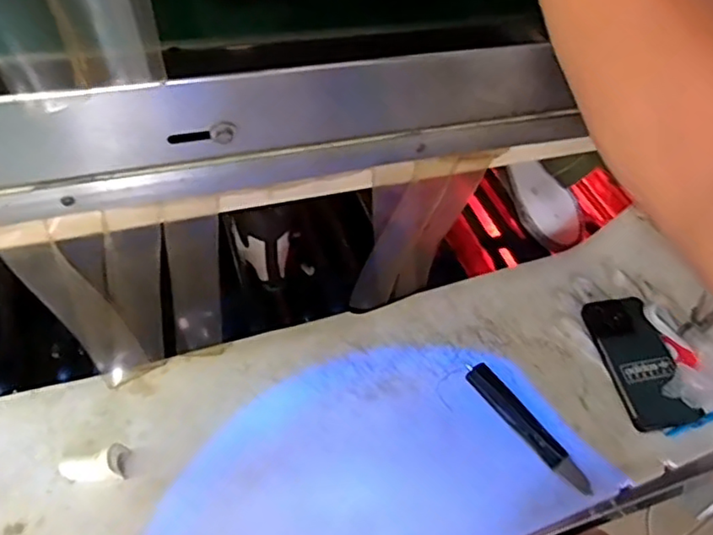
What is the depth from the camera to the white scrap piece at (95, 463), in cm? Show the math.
Opposite edges: (59, 463), (129, 454)
True size parallel to the image plane ≈ 6.6 cm
Size in pixels = √((129 - 59)² + (463 - 454)²) = 71 px
Focal length ≈ 620 px
Depth = focal length · true size / size in pixels = 620 · 6.6 / 71 = 57.6 cm
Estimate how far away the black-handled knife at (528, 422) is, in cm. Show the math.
Opposite edges: (472, 367), (591, 495)
True size parallel to the image plane ≈ 18.4 cm
Size in pixels = √((591 - 472)² + (495 - 367)²) = 175 px
Depth = focal length · true size / size in pixels = 620 · 18.4 / 175 = 65.2 cm
